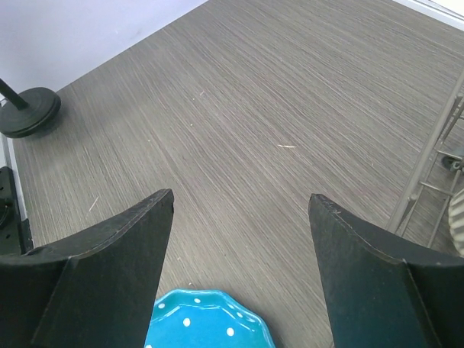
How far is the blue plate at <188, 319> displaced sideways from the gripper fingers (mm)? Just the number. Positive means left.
57
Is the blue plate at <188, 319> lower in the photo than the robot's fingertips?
yes
